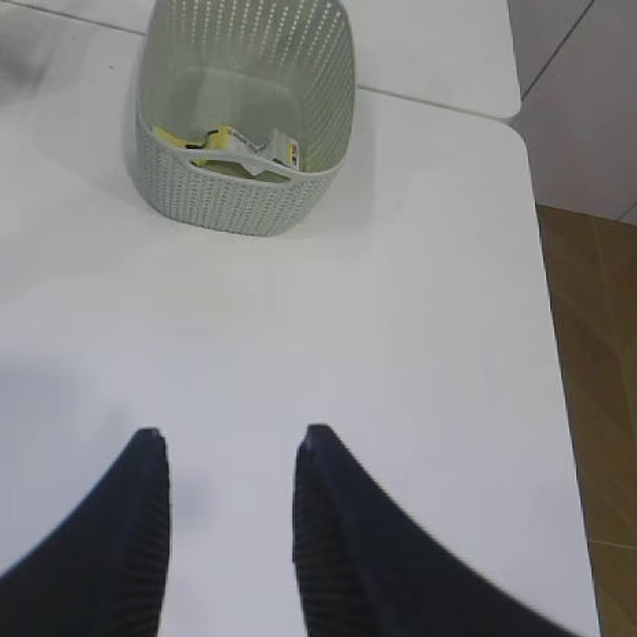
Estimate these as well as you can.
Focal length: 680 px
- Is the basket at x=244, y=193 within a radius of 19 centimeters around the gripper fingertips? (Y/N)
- N
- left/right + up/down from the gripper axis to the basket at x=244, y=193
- right: 1.7 centimeters, down: 4.8 centimeters
